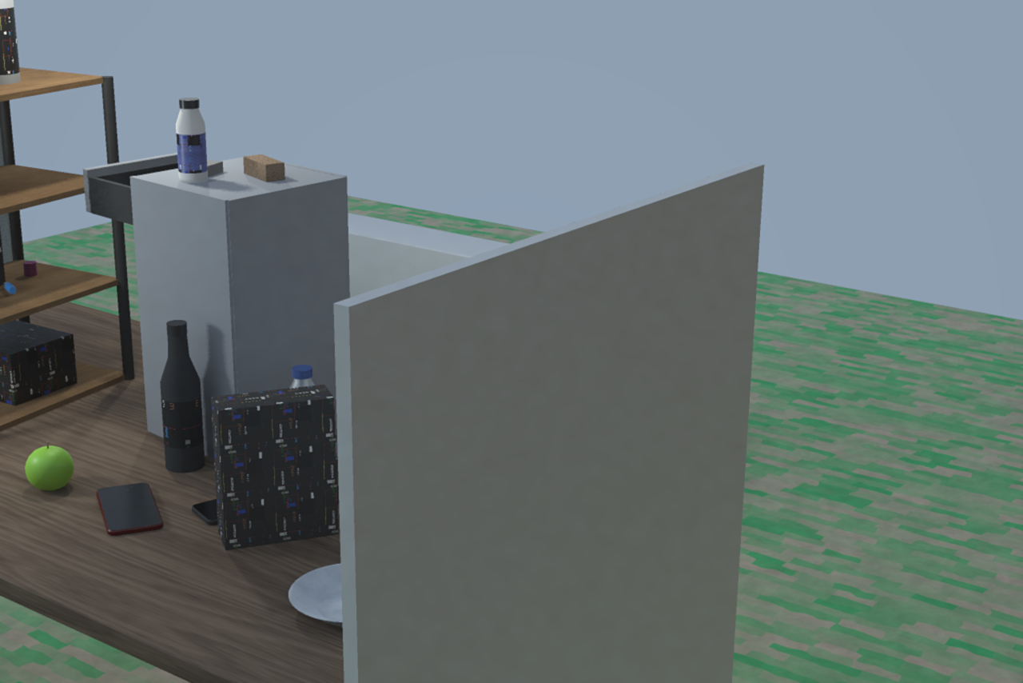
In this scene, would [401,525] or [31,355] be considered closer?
[401,525]

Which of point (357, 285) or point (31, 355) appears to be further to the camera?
point (357, 285)

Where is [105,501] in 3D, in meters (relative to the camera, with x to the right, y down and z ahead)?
(-0.587, 0.232, 2.193)

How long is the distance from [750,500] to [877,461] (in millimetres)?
540

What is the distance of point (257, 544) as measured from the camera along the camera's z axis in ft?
6.818

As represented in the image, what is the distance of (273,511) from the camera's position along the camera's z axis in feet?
6.797

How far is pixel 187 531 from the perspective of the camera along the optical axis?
83.52 inches

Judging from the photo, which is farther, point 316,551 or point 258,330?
point 258,330

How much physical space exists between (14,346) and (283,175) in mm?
602

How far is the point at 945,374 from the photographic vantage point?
558.2 centimetres

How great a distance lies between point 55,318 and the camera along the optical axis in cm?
305.3

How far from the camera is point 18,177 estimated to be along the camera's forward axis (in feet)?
8.571

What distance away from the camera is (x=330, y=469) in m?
2.082

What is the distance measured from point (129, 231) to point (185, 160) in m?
5.385

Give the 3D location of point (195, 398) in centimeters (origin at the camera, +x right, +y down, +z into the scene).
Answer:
(-47.8, 8.6, 229.3)

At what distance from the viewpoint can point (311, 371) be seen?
7.311 feet

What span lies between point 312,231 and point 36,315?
3.259 feet
